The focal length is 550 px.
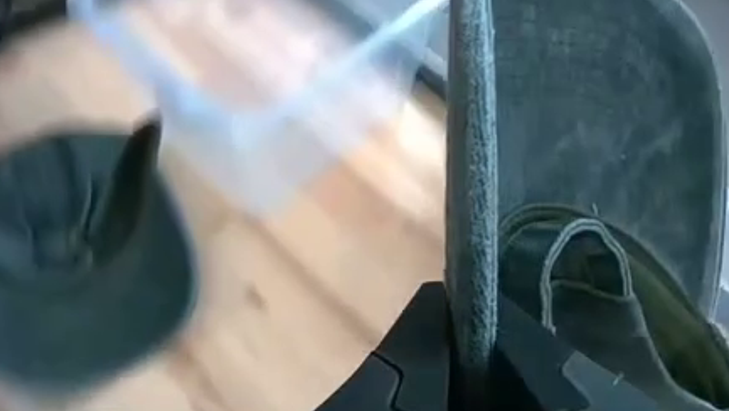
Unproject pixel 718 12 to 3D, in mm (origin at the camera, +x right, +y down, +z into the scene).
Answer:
(1471, -805, 2160)

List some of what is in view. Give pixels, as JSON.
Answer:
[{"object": "cap", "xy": [585, 223]}]

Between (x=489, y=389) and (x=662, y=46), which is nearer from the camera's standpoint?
(x=489, y=389)

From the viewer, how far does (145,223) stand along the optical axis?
0.438 m

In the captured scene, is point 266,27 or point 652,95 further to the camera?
point 266,27

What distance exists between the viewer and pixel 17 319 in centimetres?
39.6

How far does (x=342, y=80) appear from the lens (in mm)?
451

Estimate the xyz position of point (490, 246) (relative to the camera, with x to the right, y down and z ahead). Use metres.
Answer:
(0.019, 0.006, 0.082)

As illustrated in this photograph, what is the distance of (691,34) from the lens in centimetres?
17.4

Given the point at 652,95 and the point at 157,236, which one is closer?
the point at 652,95

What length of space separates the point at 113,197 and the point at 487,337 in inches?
16.40

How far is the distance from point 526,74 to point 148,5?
0.558 m

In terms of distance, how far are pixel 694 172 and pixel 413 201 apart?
1.102 ft

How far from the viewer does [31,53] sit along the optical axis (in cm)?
56.8

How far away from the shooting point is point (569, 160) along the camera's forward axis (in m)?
0.179

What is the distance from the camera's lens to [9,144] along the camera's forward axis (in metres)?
0.508

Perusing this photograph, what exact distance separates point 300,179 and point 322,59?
160 millimetres

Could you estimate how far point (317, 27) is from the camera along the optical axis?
2.050 feet
